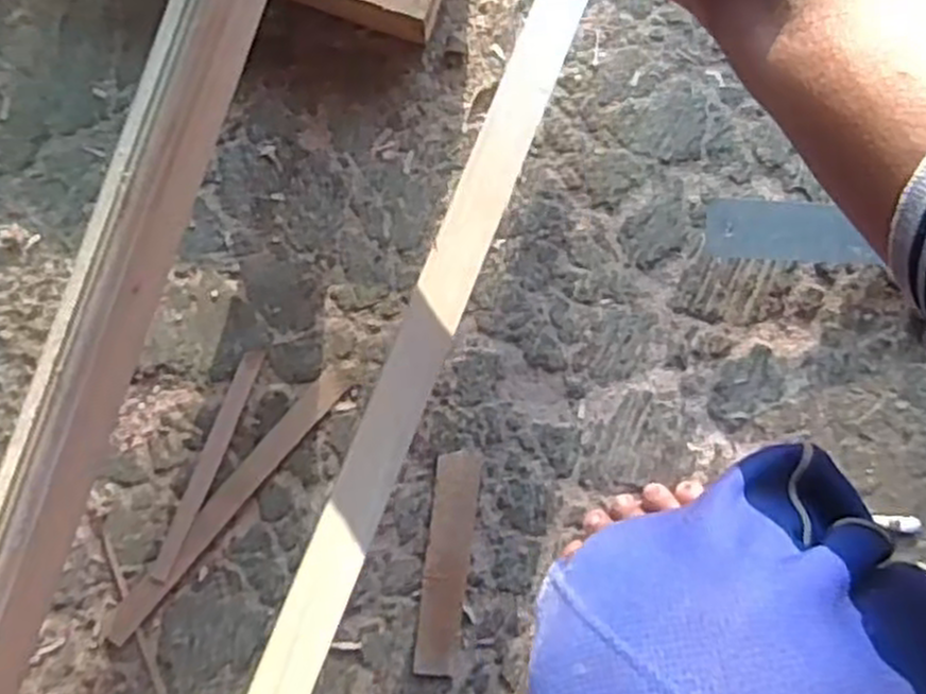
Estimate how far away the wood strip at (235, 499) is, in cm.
57.5
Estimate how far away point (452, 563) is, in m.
0.584
